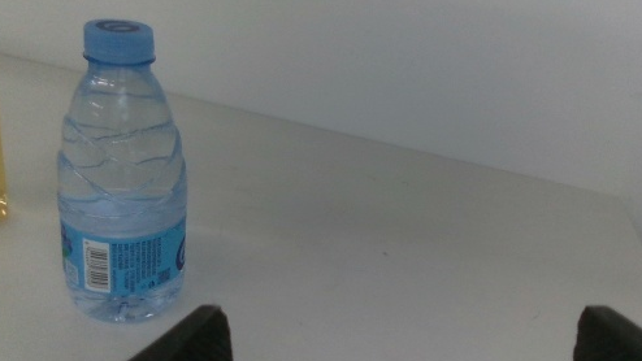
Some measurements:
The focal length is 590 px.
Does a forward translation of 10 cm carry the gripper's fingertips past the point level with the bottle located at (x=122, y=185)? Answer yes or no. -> no
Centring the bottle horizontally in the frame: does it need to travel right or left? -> right
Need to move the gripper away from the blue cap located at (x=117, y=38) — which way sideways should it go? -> right
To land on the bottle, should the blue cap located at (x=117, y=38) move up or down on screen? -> down
